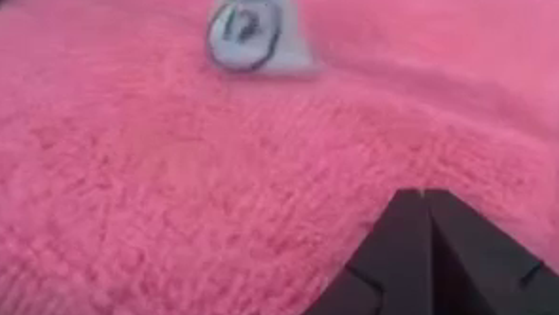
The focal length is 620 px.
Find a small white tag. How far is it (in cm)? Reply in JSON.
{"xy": [254, 35], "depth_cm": 14.2}
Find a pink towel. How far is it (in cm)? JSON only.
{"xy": [124, 194], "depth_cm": 11.1}
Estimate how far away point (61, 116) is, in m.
0.12
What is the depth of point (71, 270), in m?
0.10
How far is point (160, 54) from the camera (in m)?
0.14
